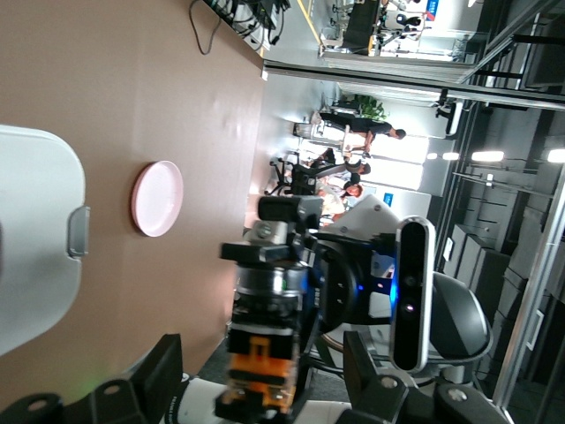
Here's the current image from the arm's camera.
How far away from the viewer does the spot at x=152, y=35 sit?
71.7 centimeters.

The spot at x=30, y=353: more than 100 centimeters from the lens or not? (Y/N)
N.

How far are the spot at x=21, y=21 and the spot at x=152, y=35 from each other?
29.0 centimeters.

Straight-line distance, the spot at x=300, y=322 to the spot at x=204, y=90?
89.5 centimeters.

